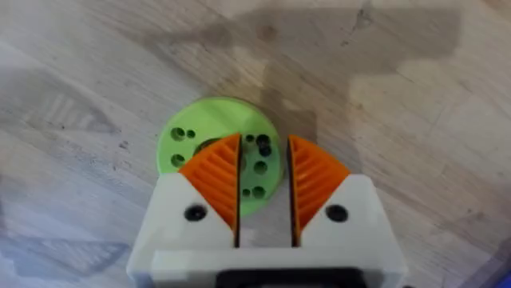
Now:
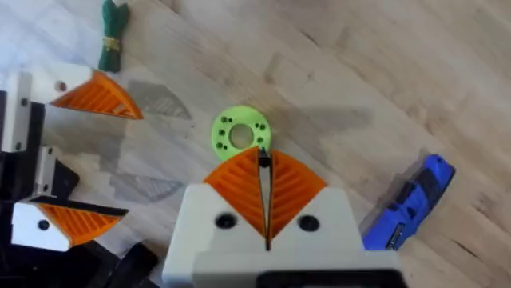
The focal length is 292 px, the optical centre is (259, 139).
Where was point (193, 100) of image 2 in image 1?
[113, 94]
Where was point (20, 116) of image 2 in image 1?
out of view
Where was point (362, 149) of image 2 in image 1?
[475, 162]
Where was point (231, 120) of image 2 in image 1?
[193, 134]
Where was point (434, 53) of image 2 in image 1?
out of view
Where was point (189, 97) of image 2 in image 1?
[103, 88]
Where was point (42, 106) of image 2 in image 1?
out of view
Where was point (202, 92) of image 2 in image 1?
[127, 75]
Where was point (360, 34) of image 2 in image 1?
out of view
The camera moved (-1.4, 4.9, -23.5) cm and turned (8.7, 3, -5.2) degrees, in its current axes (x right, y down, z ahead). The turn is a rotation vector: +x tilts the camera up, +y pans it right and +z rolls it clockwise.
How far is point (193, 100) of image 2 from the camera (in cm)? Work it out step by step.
In image 1: (113, 94)
Lens distortion: small
Corrected for the turn = (113, 94) rotated by (-8.7, -3, 5.2) degrees = (99, 124)
Shift in x = 99 - 193 = -94 px
Pixels from centre = 99 - 259 = -160 px
Depth = (focal length × move right - pixels from centre × move ahead) / shift = (292 × (-1.4) - (-160) × (-23.5)) / (-94) = (-408.8 - 3760) / (-94) = -4168.8 / (-94) = 44.3 cm
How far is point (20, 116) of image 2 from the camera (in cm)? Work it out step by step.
In image 1: out of view, so can't triangulate
Estimated depth ≈ 25.3 cm
